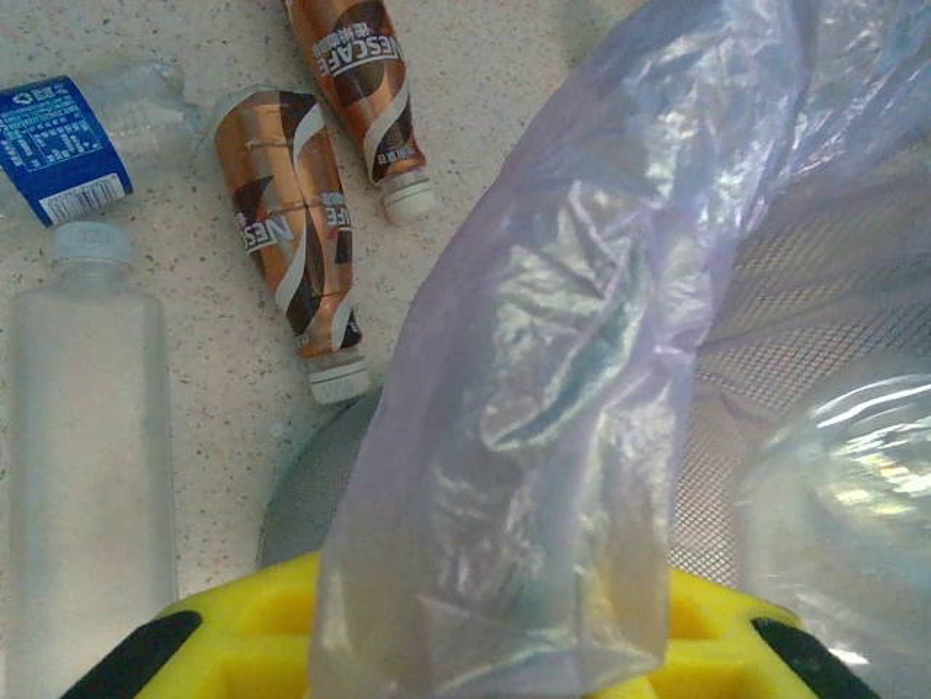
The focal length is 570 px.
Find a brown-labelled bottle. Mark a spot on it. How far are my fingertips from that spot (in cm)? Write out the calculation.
Where the fingertips would meet: at (473, 557), depth ≈ 9.3 cm
Brown-labelled bottle: at (346, 37), depth ≈ 31.7 cm
Ahead = object depth − fingertip depth = 31.7 − 9.3 = 22.4 cm
Right of the fingertips ≈ -6.8 cm
Down from the fingertips ≈ -21.0 cm
Total distance = √(ahead² + right² + down²) = √(22.4² + (-6.8)² + (-21.0)²) = 31.4 cm
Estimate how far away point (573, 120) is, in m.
0.084
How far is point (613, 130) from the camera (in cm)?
7.9
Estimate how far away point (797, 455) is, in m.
0.248
